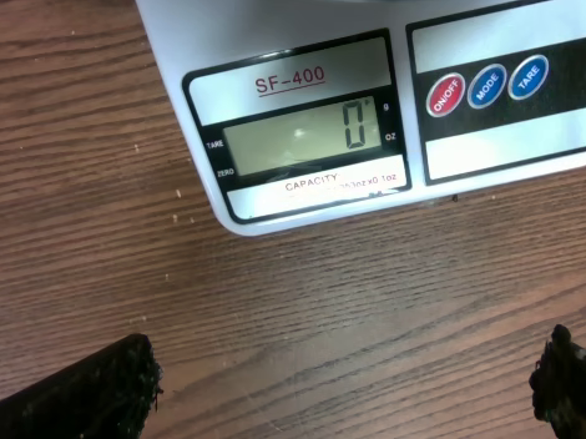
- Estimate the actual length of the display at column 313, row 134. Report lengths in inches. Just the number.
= 2.0
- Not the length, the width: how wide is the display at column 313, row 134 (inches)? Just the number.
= 0.7
